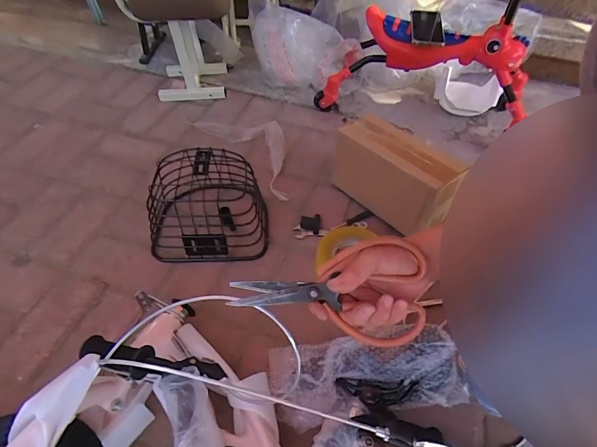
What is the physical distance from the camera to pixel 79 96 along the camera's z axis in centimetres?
94.3

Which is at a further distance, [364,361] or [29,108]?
[29,108]

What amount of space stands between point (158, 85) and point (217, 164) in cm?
45.7

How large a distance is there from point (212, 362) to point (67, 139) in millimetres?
739

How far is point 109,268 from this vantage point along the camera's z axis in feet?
2.264

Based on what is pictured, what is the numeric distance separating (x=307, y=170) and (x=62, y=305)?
0.595m

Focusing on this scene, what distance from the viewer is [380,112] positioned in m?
1.000

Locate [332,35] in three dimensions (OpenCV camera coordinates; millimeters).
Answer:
(94, -517, 937)

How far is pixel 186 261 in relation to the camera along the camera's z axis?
70.9 cm

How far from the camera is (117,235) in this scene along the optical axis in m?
0.744

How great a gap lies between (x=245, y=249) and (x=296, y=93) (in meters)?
0.582

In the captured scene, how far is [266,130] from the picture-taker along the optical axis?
3.067ft

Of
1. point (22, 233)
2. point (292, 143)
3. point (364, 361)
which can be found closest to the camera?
point (364, 361)

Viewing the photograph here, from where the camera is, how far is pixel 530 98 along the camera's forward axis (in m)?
1.051

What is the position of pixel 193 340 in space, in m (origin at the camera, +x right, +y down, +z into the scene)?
(-0.166, 0.185, 0.546)

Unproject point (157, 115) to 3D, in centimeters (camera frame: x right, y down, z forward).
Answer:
(-39.1, -30.1, 96.2)

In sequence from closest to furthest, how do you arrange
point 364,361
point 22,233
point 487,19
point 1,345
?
1. point 364,361
2. point 1,345
3. point 22,233
4. point 487,19

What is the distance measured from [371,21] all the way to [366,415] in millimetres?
866

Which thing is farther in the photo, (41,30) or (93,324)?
(41,30)

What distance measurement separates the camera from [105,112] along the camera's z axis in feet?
3.098

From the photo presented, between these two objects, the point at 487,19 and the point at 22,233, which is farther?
the point at 487,19

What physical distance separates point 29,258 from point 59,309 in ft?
0.448

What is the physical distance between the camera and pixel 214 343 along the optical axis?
1.882ft
